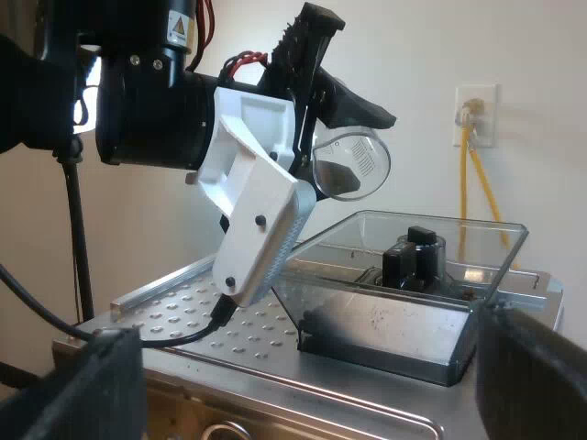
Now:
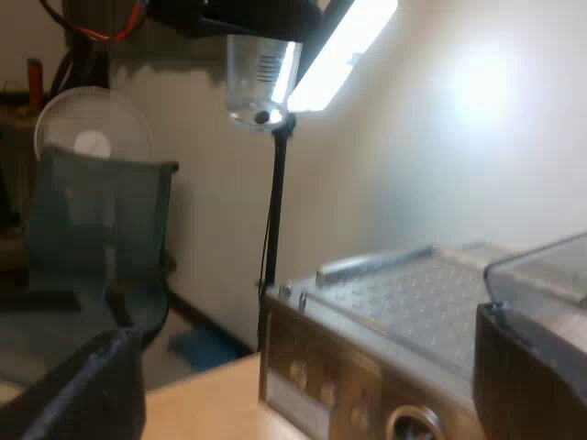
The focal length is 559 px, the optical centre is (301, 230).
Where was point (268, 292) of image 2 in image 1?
[57, 339]
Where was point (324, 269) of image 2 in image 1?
[118, 300]
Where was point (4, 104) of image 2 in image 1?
out of view
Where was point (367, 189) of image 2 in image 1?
[175, 203]
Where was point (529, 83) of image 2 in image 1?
hidden
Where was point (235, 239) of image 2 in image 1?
[42, 283]
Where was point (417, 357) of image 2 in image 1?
[220, 366]
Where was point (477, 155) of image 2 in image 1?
hidden
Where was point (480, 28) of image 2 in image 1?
[249, 32]
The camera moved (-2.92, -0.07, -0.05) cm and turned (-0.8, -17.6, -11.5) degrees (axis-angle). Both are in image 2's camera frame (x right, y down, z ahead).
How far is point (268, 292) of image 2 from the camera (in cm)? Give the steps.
In image 1: (57, 339)
Lens distortion: small
With the camera's turn undone = (57, 339) rotated by (0.8, 17.6, 11.5) degrees = (228, 292)
Disparity in x = 228 - 268 = -40 px
Pixels from centre = 228 - 301 = -73 px
Depth = (focal length × move right - pixels from centre × move ahead) / disparity = (559 × (-2.92) - (-73) × (-0.05)) / (-40) = (-1632.28 - 3.65) / (-40) = -1635.93 / (-40) = 40.9 cm
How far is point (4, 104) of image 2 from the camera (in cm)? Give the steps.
In image 1: out of view, so can't triangulate
Depth by eye ≈ 296.3 cm
